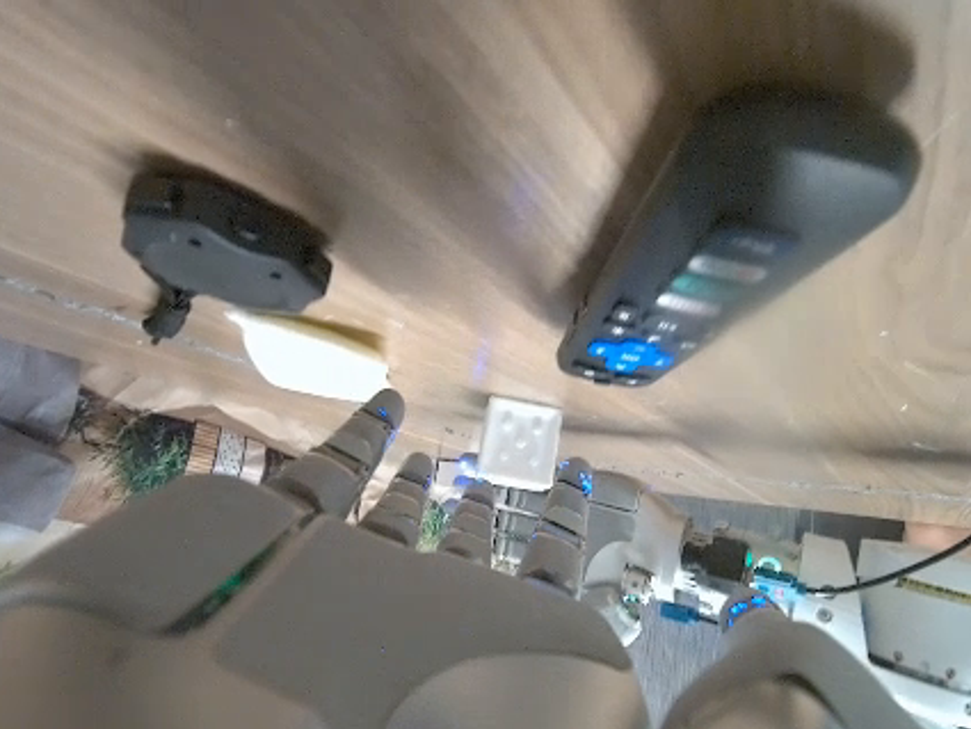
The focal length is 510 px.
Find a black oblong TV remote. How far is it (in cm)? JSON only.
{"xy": [787, 174], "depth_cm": 8.7}
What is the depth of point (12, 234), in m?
0.225
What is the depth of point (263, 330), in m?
0.260
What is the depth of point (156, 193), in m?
0.146
